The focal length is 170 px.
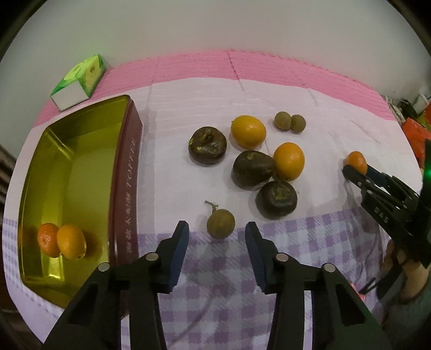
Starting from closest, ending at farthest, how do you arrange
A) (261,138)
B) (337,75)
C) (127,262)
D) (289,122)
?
(127,262), (261,138), (289,122), (337,75)

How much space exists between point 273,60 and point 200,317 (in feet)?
1.592

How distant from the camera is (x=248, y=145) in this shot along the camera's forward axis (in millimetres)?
176

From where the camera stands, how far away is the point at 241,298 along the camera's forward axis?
4.87 inches

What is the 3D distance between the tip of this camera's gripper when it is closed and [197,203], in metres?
0.038

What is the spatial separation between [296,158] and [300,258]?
101 mm

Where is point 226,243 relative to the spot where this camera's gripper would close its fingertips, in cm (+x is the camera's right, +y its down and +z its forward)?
(1.0, 2.1, 1.5)

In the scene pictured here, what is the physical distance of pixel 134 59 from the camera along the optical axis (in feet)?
0.938

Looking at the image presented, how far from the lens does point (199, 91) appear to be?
23.1cm

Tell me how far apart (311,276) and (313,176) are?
14.6 cm

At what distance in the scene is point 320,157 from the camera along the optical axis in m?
0.191

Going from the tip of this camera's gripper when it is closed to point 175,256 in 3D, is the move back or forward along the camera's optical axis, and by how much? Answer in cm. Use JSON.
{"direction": "back", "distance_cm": 5.0}

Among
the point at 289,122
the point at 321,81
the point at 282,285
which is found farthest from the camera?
the point at 321,81

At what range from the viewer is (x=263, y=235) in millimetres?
148

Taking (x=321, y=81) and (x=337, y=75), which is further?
(x=337, y=75)

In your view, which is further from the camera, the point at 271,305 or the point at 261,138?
the point at 261,138

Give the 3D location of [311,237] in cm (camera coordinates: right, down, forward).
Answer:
(10.3, 5.9, 14.9)

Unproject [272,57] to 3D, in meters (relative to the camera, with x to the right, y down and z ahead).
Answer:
(0.140, -0.306, 0.305)

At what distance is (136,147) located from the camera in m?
0.175

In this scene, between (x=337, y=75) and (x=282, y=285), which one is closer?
(x=282, y=285)

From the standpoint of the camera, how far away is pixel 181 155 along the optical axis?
0.599ft

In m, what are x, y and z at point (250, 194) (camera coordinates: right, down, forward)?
(0.035, 0.012, 0.166)

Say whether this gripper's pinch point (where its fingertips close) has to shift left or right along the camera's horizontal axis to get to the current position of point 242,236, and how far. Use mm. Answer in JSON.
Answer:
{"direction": "right", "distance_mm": 25}

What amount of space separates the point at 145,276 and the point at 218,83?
11.01 inches

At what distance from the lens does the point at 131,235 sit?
0.131m

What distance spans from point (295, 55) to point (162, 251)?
0.500 m
